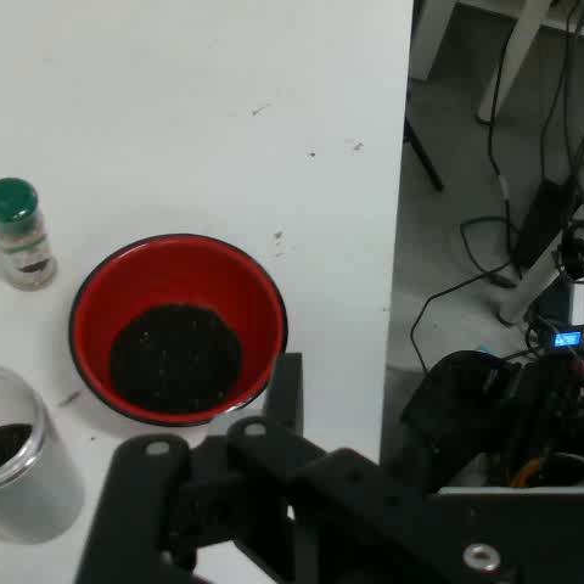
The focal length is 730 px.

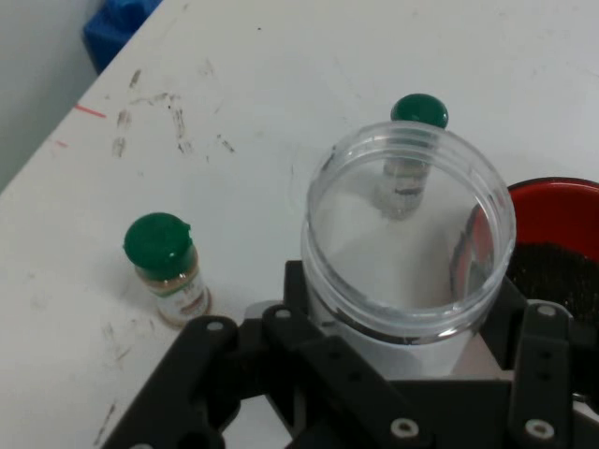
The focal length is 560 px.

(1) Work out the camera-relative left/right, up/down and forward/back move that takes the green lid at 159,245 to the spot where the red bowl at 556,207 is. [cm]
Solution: 26.0 to the right, 2.3 up and 7.7 forward
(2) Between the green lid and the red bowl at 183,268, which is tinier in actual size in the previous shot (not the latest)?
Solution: green lid
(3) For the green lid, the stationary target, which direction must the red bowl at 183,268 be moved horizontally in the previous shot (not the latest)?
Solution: left
